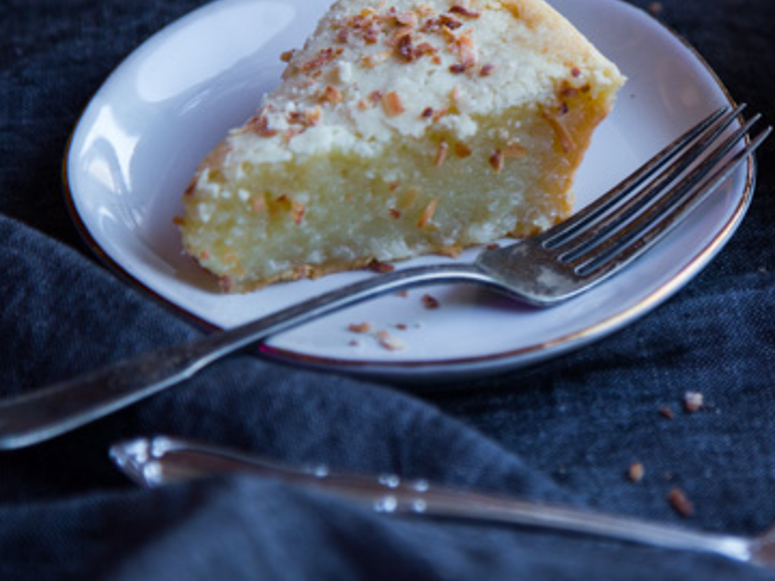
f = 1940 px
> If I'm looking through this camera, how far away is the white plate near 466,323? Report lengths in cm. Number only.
42.7
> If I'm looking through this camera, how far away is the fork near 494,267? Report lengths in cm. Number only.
43.5
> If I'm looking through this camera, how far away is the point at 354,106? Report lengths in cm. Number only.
44.1
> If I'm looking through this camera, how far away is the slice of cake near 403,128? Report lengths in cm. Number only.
43.8
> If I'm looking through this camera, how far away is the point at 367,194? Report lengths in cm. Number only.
44.5
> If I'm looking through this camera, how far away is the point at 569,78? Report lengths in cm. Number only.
44.8
